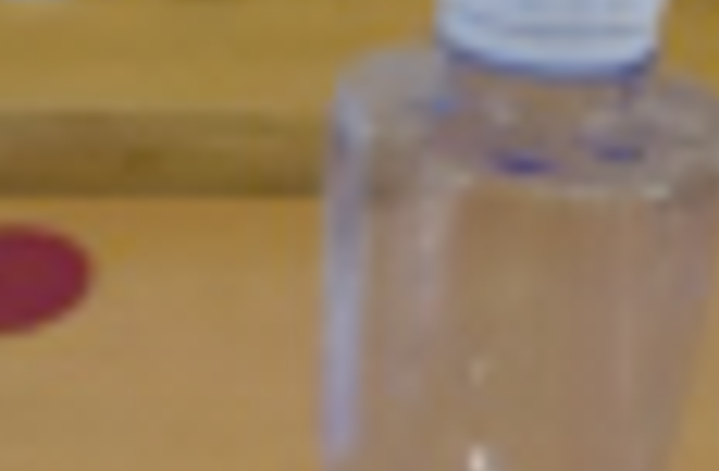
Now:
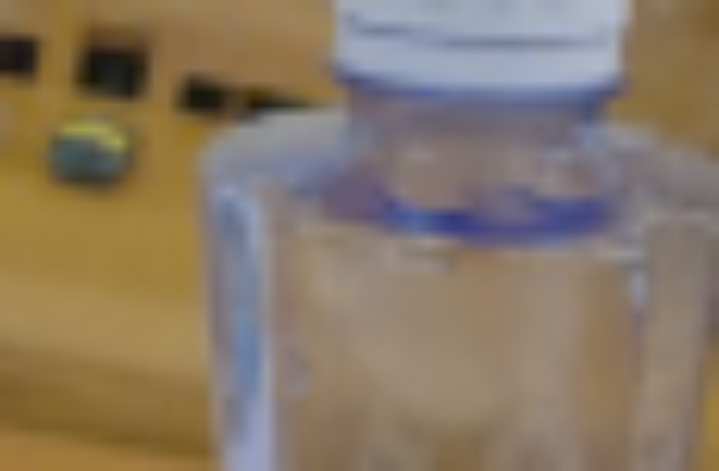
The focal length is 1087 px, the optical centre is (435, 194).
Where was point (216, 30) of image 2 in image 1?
out of view
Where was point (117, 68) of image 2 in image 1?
out of view
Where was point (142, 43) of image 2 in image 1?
out of view
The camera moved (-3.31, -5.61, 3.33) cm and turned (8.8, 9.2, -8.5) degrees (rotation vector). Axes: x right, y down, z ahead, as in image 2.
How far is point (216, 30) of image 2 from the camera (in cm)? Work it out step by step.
Same point in image 1: out of view, so can't triangulate
Estimated depth ~ 92.3 cm
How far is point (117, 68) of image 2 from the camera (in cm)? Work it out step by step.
Same point in image 1: out of view, so can't triangulate
Estimated depth ~ 91.7 cm
